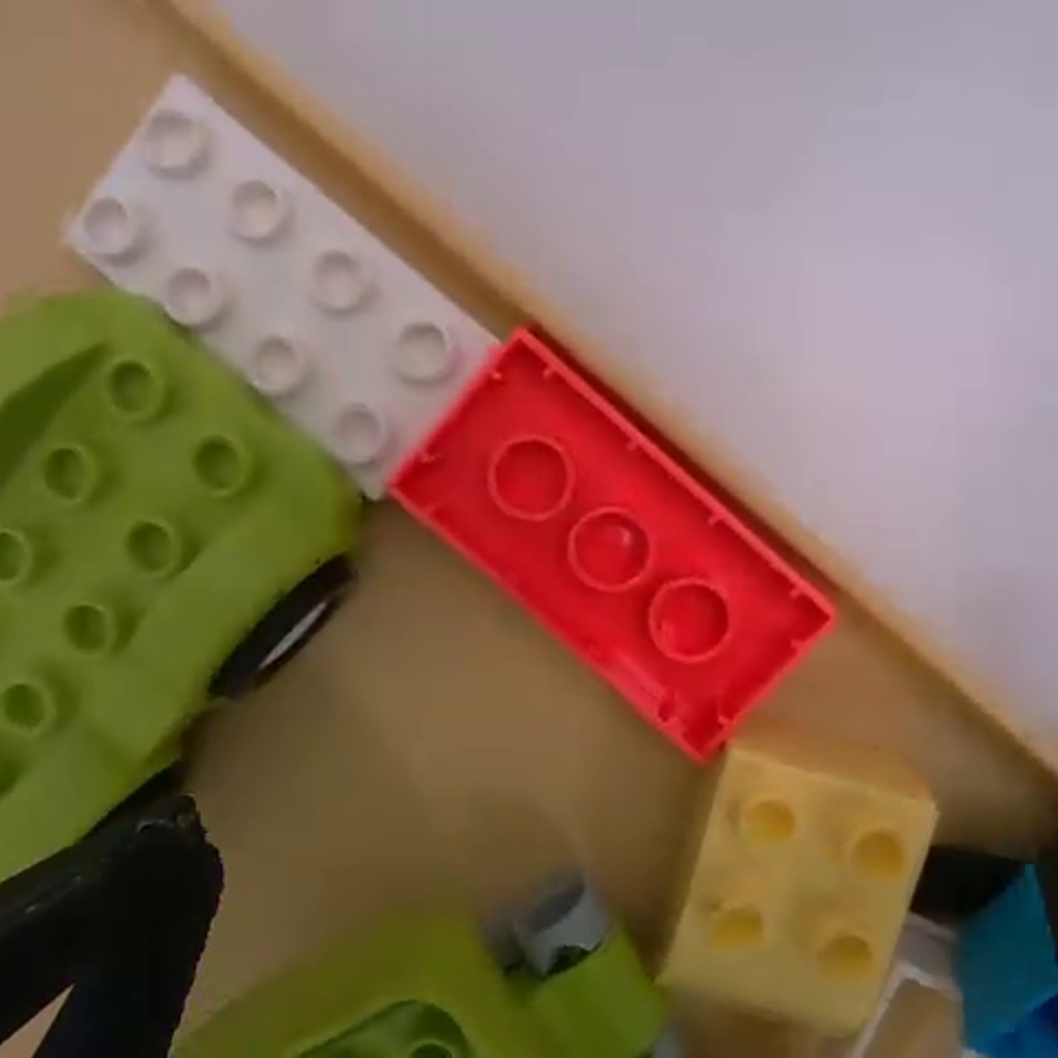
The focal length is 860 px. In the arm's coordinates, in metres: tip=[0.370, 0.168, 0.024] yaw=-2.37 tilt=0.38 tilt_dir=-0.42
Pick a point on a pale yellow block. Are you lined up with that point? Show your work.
Pale yellow block: pixel (814, 832)
Spot straight below the gripper: (659, 736)
Offset right in the image ≈ 0.024 m
Offset up in the image ≈ -0.013 m
Image right, in the arm's axes = (cos(yaw), sin(yaw)) = (cos(-2.37), sin(-2.37)) = (-0.717, -0.697)
Image up, in the arm's axes = (-sin(yaw), cos(yaw)) = (0.697, -0.717)
Move = offset right × image right + offset up × image up = 0.024 × (-0.717, -0.697) + (-0.013) × (0.697, -0.717) = (-0.026, -0.007) m
Target = tip + move = (0.370, 0.168) + (-0.026, -0.007) = (0.344, 0.161) m
Distance to move = √((-0.026)² + (-0.007)²) = 0.027 m
Lined up (within 0.02 m)? 0.027 ≥ 0.02, so no
